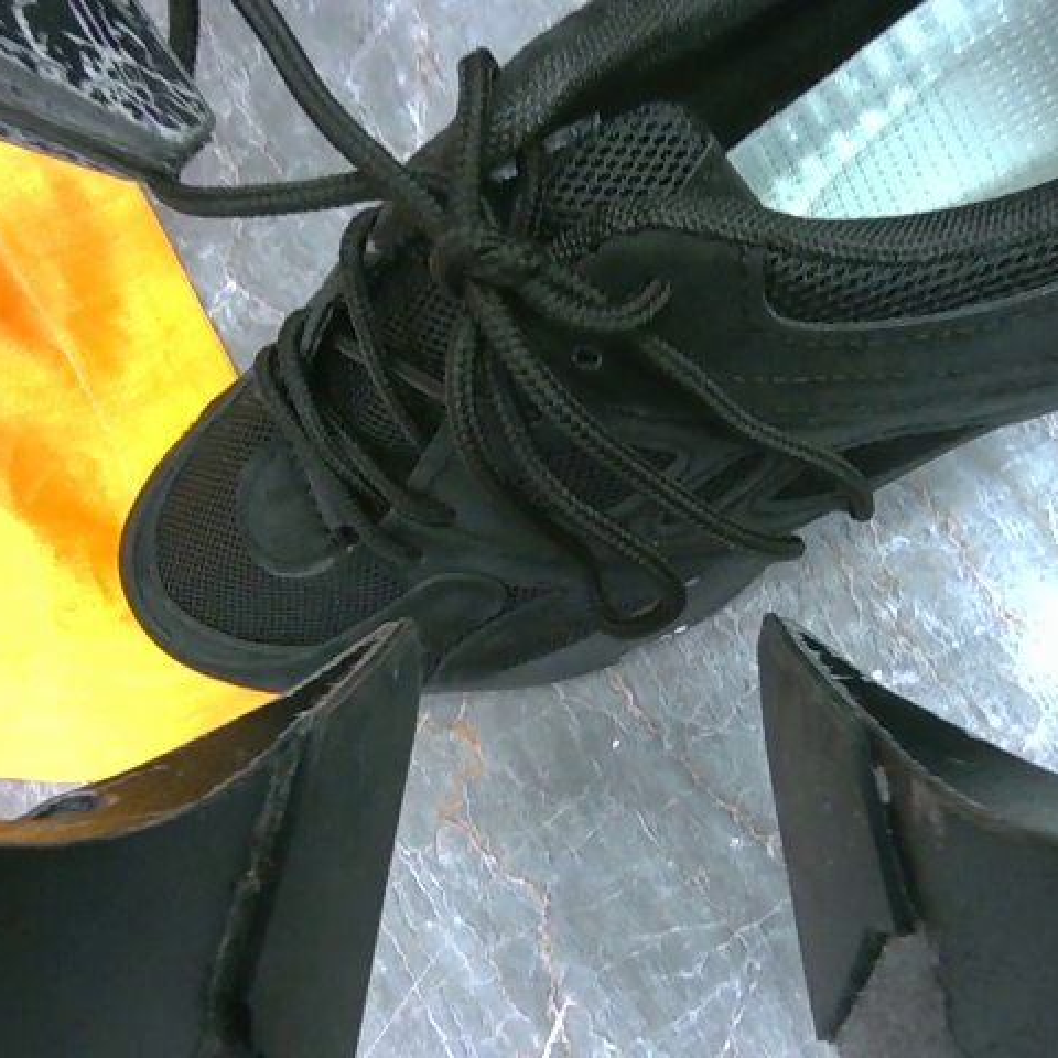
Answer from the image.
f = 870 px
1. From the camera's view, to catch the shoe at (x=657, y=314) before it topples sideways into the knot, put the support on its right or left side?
left
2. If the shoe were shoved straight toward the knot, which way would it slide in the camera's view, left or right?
left
